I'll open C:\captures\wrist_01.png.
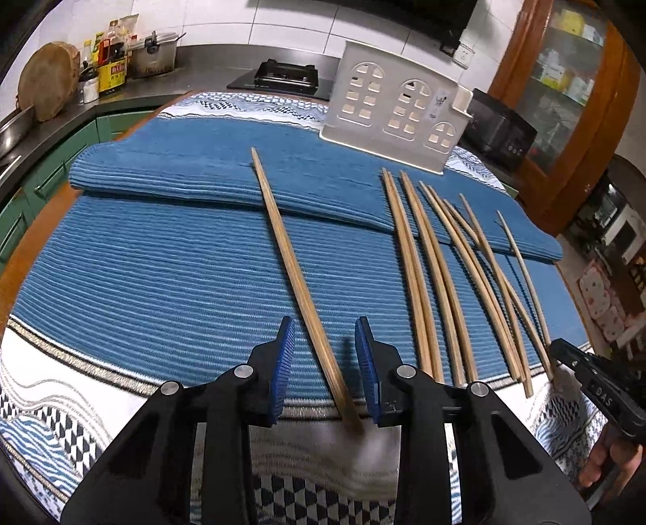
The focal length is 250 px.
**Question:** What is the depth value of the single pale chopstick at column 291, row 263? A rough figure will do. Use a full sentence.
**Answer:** Seen from the camera, the single pale chopstick at column 291, row 263 lies at a depth of 16 cm.

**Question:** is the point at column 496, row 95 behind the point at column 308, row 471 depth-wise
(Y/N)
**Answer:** Y

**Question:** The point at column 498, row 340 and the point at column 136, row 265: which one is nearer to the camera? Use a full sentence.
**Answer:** Depth-wise, of the point at column 498, row 340 and the point at column 136, row 265, the nearer is the point at column 136, row 265.

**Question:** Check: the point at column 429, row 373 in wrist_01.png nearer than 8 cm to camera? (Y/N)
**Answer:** N

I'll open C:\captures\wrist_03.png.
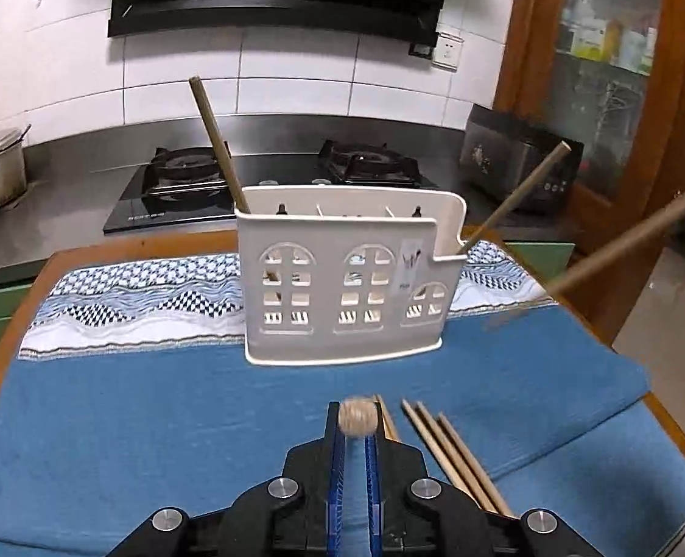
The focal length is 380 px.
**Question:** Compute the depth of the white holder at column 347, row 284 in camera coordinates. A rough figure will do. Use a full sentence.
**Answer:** Relative to the camera, the white holder at column 347, row 284 sits at a depth of 29 cm.

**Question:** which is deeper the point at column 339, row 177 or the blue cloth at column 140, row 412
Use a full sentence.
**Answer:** For the point at column 339, row 177 versus the blue cloth at column 140, row 412, the deeper object is the point at column 339, row 177.

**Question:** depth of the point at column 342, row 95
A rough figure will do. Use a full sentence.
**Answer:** The distance between the camera and the point at column 342, row 95 comes out to 102 cm.

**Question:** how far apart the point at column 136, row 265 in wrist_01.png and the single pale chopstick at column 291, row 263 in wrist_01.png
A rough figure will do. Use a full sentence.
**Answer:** From the point at column 136, row 265 in wrist_01.png to the single pale chopstick at column 291, row 263 in wrist_01.png it is 11 cm.

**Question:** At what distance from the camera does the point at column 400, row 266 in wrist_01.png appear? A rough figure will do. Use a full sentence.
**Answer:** Seen from the camera, the point at column 400, row 266 in wrist_01.png lies at a depth of 19 cm.

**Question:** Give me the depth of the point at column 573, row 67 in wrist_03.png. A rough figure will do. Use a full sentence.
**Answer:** The range from the camera to the point at column 573, row 67 in wrist_03.png is 86 cm.

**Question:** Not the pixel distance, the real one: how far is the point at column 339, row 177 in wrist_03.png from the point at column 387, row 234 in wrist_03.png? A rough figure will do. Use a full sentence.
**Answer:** The direct distance between the point at column 339, row 177 in wrist_03.png and the point at column 387, row 234 in wrist_03.png works out to 62 cm.

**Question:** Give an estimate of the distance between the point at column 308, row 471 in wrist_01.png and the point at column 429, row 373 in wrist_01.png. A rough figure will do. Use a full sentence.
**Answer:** The distance of the point at column 308, row 471 in wrist_01.png from the point at column 429, row 373 in wrist_01.png is about 9 cm.

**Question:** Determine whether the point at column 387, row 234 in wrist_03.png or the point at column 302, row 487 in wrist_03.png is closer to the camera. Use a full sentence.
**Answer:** Comparing how far the point at column 387, row 234 in wrist_03.png and the point at column 302, row 487 in wrist_03.png are from the camera, the nearer is the point at column 302, row 487 in wrist_03.png.

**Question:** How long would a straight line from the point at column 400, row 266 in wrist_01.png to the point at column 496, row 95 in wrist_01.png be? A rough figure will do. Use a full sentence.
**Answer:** Taking depth into account, the point at column 400, row 266 in wrist_01.png and the point at column 496, row 95 in wrist_01.png are 133 cm apart.

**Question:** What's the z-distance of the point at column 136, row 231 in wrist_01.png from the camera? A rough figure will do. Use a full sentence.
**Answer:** Relative to the camera, the point at column 136, row 231 in wrist_01.png sits at a depth of 15 cm.

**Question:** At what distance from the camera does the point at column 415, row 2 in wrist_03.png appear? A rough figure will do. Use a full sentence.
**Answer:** The photo places the point at column 415, row 2 in wrist_03.png at a depth of 84 cm.

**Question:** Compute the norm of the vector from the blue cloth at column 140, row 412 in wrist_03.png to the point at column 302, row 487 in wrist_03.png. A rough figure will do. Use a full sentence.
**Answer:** distance from the blue cloth at column 140, row 412 in wrist_03.png to the point at column 302, row 487 in wrist_03.png is roughly 25 cm

